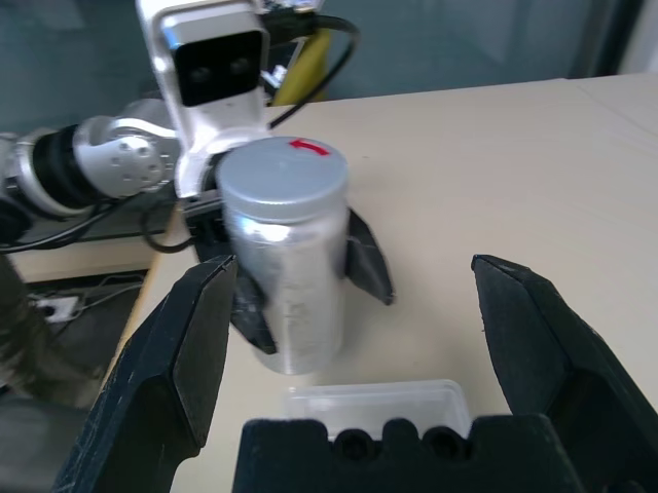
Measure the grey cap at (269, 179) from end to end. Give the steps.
Physical span ≈ 4.9 cm
Endpoints: (217, 179), (346, 179)
Apparent span = 346 - 217 = 129 px
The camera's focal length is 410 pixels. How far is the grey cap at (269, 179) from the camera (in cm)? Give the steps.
Depth = focal length * physical span / apparent span = 410 * 4.9 / 129 = 15.6 cm
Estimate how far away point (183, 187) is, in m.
0.215
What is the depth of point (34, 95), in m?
1.280
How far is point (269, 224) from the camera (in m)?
0.148
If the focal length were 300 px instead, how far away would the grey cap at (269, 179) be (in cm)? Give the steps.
Depth = focal length * physical span / apparent span = 300 * 4.9 / 129 = 11.4 cm
